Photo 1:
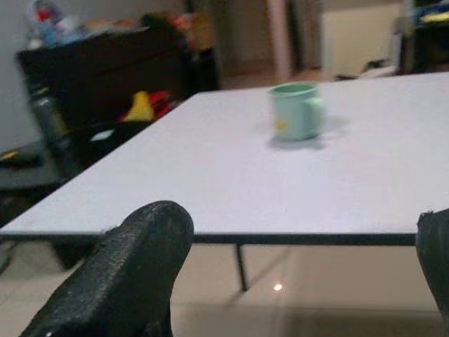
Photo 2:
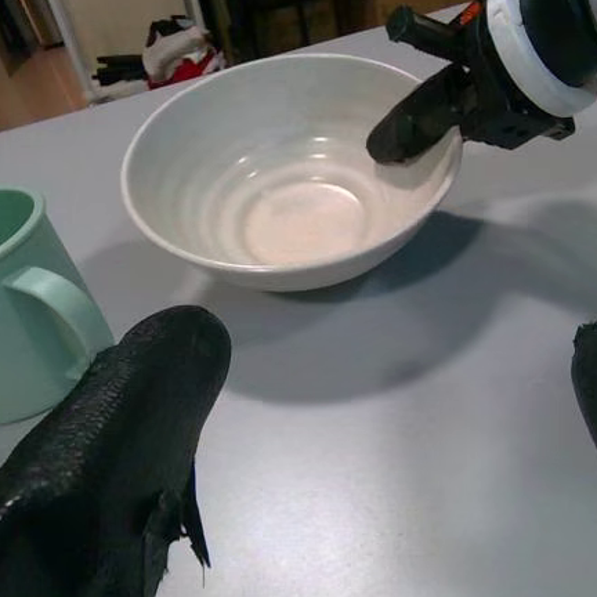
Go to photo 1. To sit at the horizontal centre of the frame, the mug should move left.
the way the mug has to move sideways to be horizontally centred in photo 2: right.
